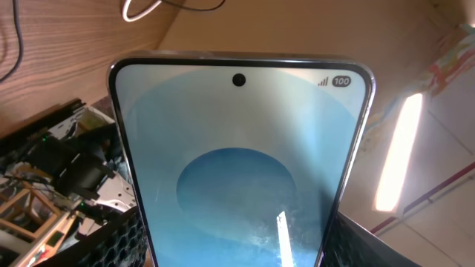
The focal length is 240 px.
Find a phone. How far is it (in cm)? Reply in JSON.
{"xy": [240, 124], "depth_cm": 7.3}
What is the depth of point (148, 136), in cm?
7.5
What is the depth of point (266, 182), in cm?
8.3
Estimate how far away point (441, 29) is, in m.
0.74
